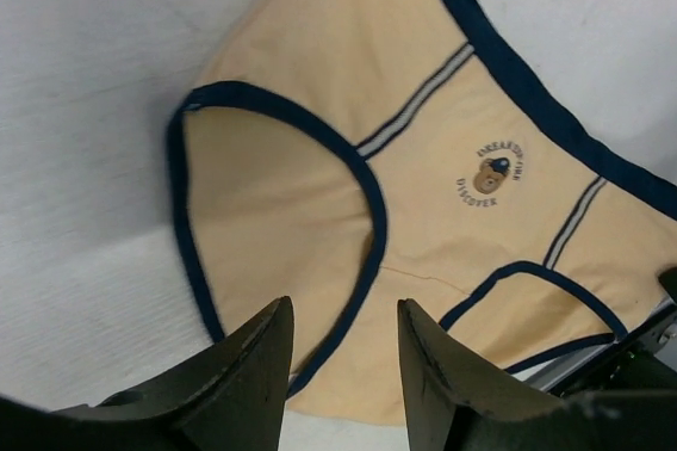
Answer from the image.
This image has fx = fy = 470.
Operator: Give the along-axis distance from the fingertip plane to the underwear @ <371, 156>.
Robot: 0.080 meters or so.
